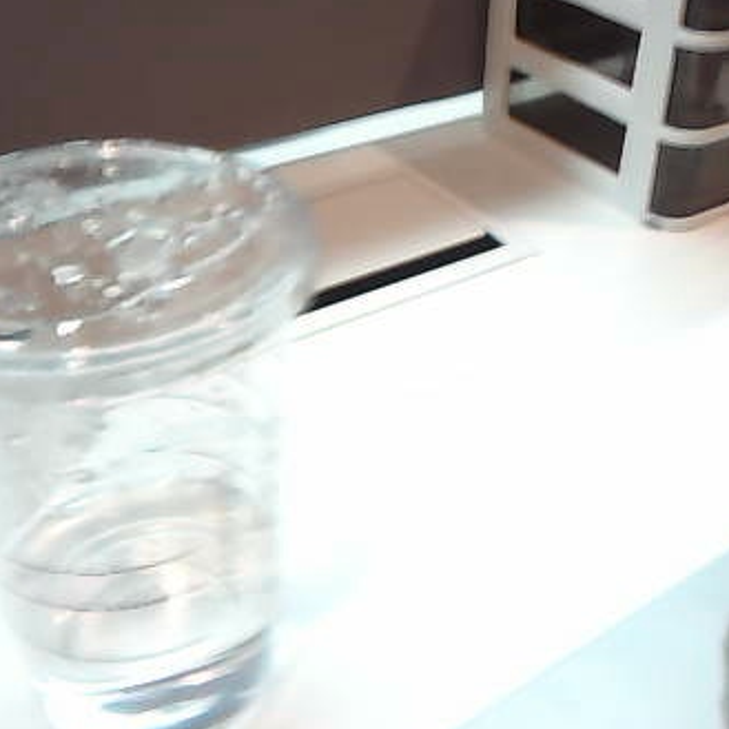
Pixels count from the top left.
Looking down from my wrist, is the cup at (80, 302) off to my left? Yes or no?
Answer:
yes
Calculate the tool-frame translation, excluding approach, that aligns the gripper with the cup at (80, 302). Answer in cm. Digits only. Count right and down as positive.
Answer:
[-5.8, 2.3]
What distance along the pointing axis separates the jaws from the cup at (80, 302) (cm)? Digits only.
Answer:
10.3
